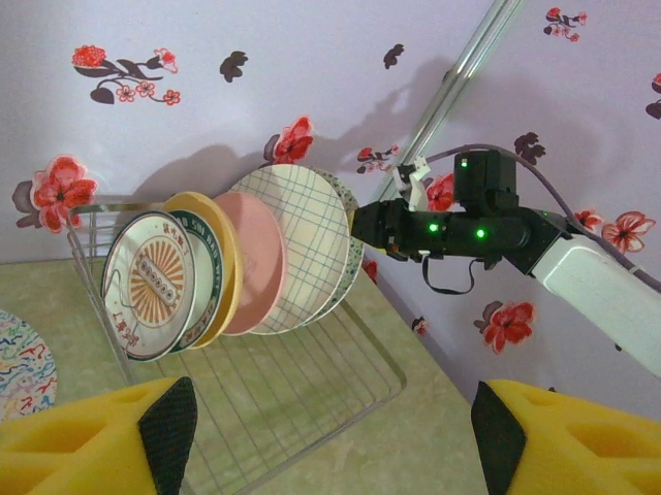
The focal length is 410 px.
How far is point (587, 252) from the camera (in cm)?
37.9
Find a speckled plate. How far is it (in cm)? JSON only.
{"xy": [356, 248], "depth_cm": 55.4}
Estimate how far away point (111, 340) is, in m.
0.510
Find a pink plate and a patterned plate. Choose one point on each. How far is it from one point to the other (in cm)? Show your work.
Pink plate: pixel (253, 221), depth ~ 55.0 cm
Patterned plate: pixel (148, 286), depth ~ 49.8 cm
Gap in the image plane ~ 14.7 cm
Depth gap = 55.0 - 49.8 = 5.2 cm
Total distance = sqrt(gap in the image plane**2 + depth gap**2) = sqrt(14.7**2 + 5.2**2) = 15.6 cm
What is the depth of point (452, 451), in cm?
63.4
